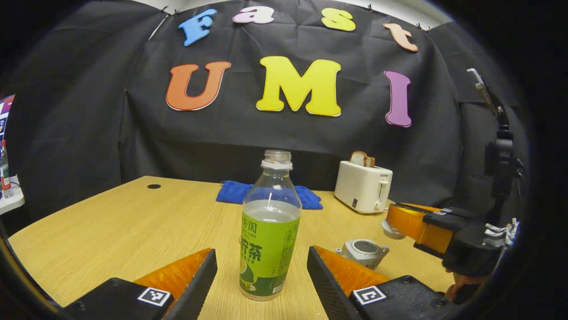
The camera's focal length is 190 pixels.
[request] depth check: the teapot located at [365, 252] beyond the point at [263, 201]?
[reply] Yes.
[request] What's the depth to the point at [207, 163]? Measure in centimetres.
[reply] 69 centimetres.
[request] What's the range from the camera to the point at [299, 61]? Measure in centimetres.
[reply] 68 centimetres.
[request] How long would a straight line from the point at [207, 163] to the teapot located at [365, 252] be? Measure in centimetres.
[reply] 65 centimetres.
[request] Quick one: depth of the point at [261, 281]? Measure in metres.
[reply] 0.15 metres.
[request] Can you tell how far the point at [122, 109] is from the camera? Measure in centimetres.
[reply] 61 centimetres.
